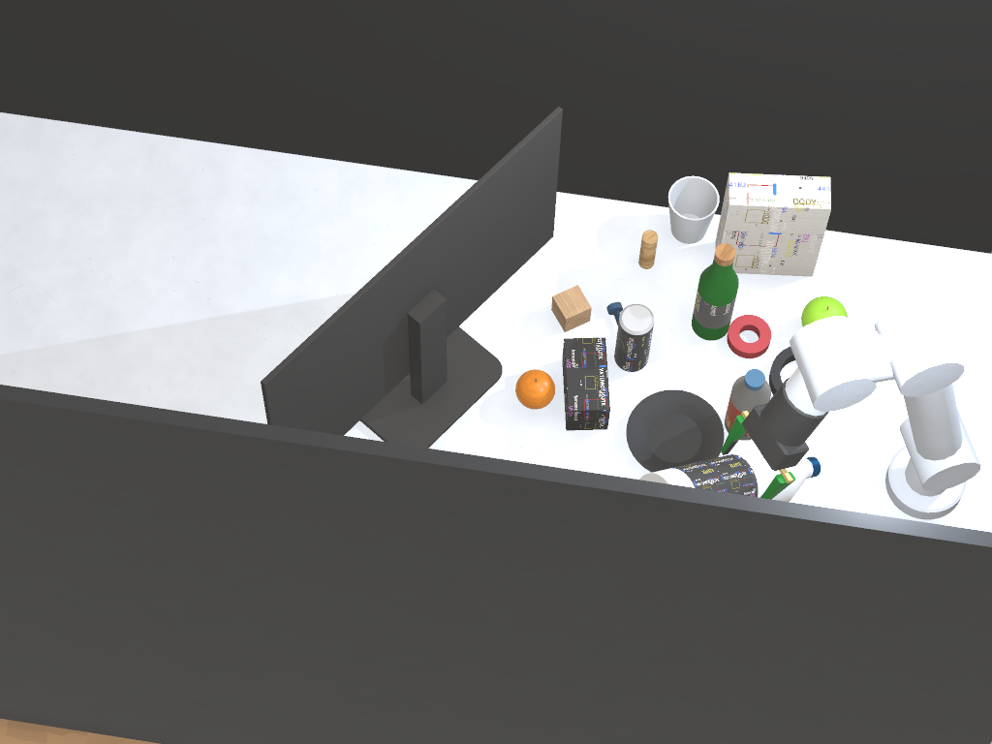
Estimate the distance that separates the bottle at pixel <716, 295> and the box at pixel <585, 384>.
A. 0.34 metres
B. 0.24 metres
C. 0.49 metres
-> B
Compute the depth of the surface at <706, 738> in camera coordinates.
A. 3.80 metres
B. 2.00 metres
-> A
Distance of the bottle at pixel <716, 295> from the lens?
A. 6.30 metres
B. 3.62 metres
-> B
